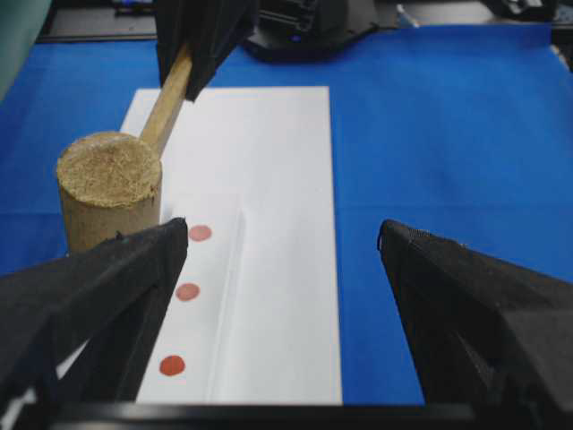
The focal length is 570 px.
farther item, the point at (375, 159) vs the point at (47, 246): The point at (375, 159).
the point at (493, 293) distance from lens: 0.100 m.
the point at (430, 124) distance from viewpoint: 0.590 m.
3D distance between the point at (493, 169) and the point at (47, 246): 0.405 m.
